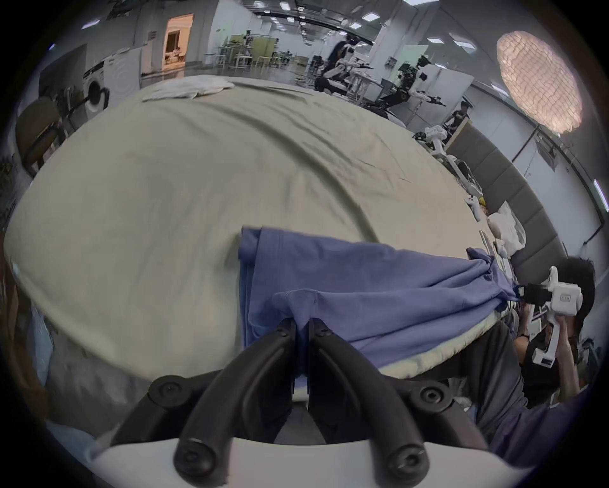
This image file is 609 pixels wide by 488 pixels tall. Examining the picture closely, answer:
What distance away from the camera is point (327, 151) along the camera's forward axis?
0.309 m

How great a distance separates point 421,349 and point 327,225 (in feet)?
0.598

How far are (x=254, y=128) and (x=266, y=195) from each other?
188 millimetres

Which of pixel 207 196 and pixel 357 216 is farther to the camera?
pixel 357 216

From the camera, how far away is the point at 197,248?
0.146 m

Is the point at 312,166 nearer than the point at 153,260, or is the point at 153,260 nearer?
the point at 153,260

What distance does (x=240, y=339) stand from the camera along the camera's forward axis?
0.121 m

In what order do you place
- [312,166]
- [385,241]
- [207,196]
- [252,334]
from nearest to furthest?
[252,334], [207,196], [385,241], [312,166]

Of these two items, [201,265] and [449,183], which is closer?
[201,265]

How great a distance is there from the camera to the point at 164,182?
168mm

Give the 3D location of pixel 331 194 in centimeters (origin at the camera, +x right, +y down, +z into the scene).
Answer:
(3.6, -6.8, 23.8)

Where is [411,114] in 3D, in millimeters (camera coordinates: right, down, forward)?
(2119, -2579, 2544)

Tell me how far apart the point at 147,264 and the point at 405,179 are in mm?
487

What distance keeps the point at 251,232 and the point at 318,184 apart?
133 millimetres

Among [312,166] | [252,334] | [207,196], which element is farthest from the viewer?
[312,166]

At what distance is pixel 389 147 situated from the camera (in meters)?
0.471

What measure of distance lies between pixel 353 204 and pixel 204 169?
0.207 metres

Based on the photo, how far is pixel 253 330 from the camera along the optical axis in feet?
0.397

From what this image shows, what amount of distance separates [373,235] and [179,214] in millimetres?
230

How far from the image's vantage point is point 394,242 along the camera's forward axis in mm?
231

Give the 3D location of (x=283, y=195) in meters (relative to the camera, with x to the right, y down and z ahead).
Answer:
(-0.026, -0.059, 0.211)

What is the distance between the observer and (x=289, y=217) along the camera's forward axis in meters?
0.196

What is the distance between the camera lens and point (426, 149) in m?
0.792
